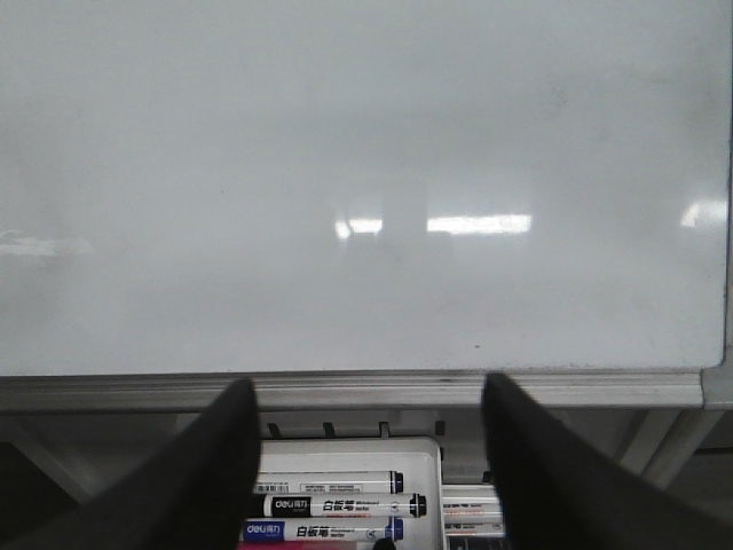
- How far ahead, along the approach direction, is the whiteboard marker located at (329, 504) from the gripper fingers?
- 20.9 cm
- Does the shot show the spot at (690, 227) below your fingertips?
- no
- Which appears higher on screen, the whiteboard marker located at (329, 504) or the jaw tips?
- the jaw tips
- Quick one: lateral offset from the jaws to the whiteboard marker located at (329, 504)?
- left by 2.7 cm
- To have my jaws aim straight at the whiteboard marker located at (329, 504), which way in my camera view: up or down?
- down
